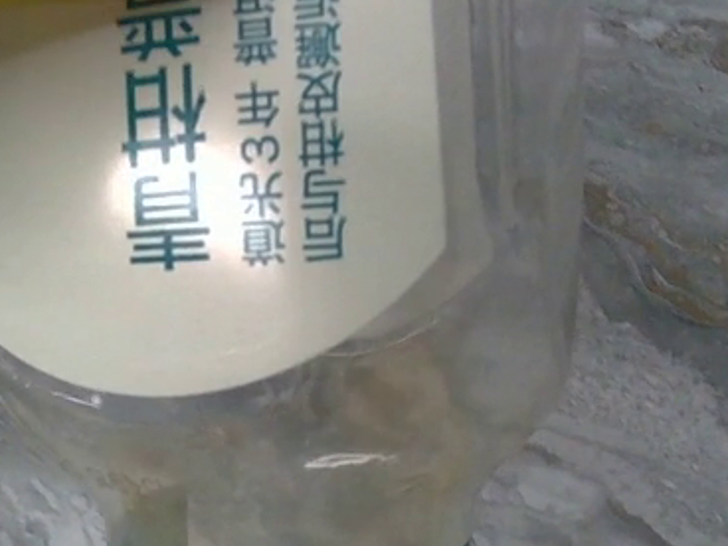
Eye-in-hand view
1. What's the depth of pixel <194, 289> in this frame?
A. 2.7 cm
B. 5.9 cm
B
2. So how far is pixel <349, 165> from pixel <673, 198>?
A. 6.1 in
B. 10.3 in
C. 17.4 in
B
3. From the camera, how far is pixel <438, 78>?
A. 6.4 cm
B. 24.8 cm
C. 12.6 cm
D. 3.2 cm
A
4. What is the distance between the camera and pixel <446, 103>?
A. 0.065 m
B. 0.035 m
A
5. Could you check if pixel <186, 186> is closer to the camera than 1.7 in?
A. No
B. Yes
A
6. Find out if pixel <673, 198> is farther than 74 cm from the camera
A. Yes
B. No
B
